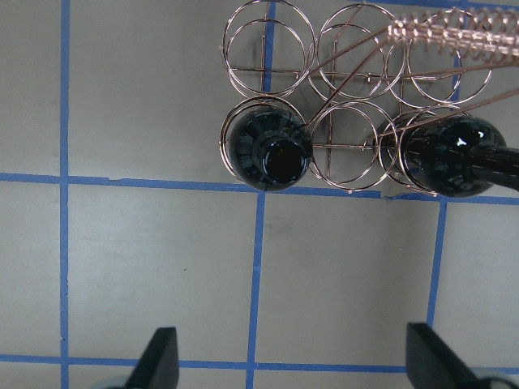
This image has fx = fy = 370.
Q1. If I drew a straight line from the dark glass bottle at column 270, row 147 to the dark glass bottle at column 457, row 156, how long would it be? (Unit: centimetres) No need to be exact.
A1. 18 centimeters

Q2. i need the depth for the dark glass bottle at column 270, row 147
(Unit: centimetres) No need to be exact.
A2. 22 centimeters

